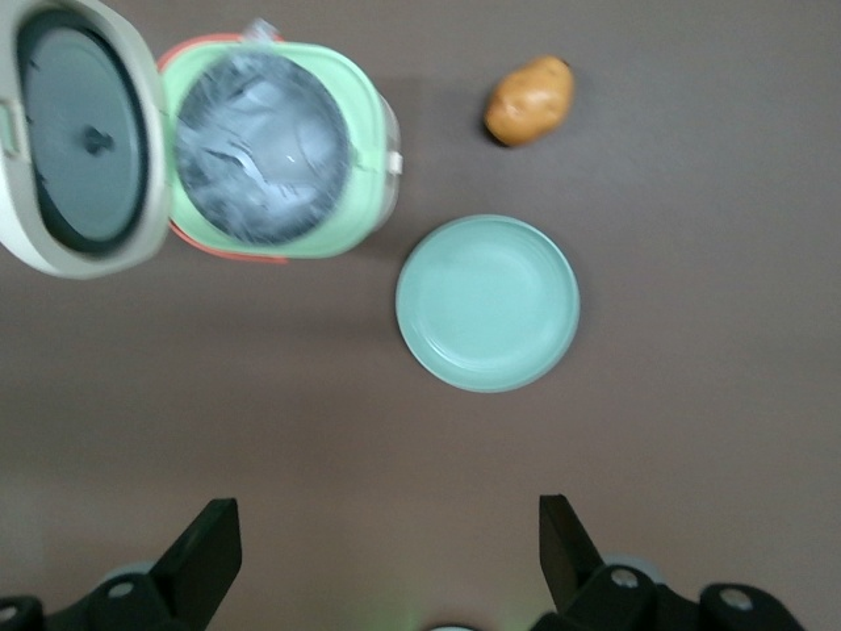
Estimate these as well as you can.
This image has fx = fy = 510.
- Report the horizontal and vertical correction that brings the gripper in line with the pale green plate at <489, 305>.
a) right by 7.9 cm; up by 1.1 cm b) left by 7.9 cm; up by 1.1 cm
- a)
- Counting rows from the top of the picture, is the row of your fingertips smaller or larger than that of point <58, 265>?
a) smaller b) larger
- b)
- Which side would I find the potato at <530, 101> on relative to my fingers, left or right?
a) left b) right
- b)
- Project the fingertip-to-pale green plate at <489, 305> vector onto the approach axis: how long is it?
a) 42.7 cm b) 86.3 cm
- a)
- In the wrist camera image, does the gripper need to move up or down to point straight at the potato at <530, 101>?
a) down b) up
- b)
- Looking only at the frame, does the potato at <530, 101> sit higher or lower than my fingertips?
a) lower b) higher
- b)
